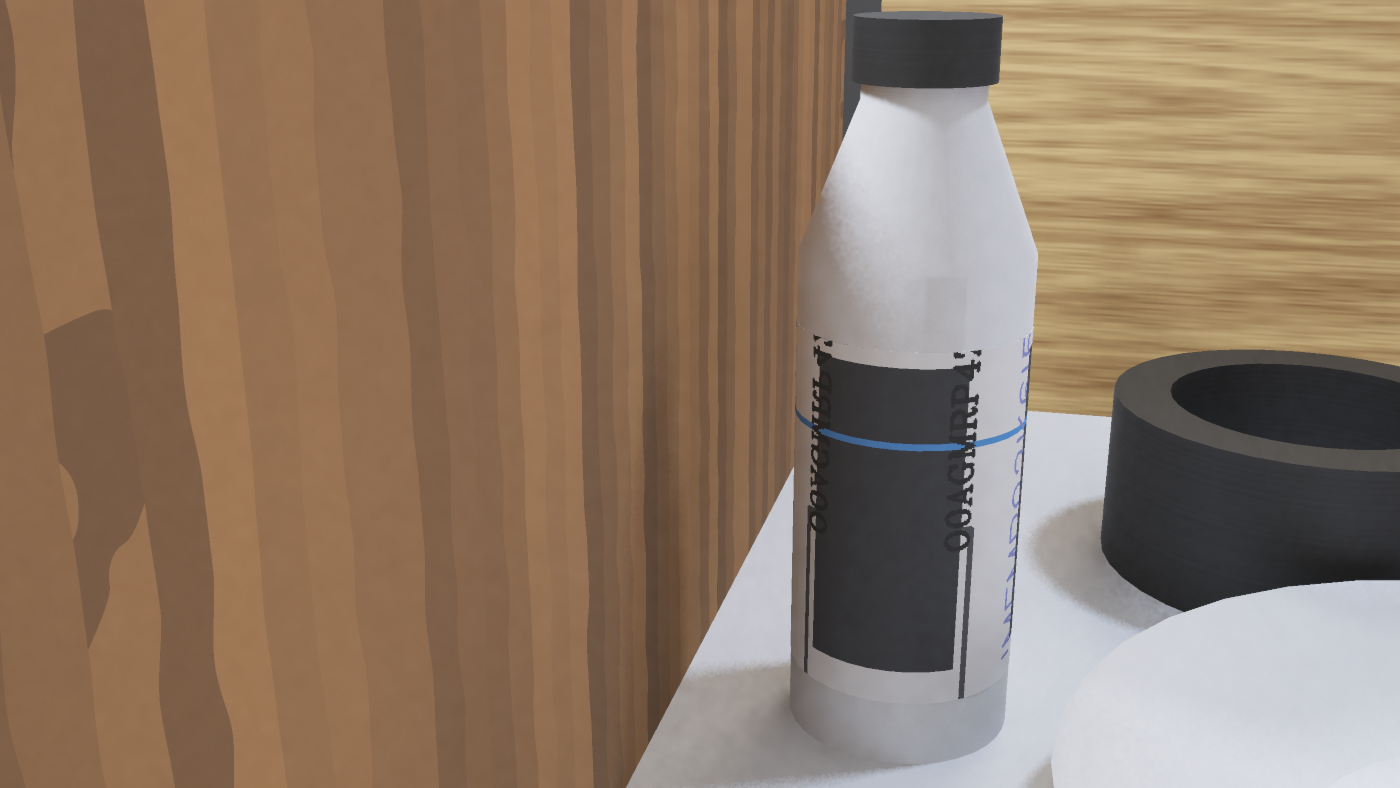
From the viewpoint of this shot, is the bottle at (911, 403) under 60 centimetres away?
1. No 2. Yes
2
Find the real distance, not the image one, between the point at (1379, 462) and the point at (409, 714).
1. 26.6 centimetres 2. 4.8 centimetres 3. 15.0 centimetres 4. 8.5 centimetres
1
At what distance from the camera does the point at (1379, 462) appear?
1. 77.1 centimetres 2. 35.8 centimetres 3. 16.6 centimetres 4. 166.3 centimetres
2
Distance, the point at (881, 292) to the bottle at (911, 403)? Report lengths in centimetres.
2.4 centimetres
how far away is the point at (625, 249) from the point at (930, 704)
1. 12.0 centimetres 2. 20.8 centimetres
1
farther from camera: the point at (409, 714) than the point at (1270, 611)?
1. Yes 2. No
2
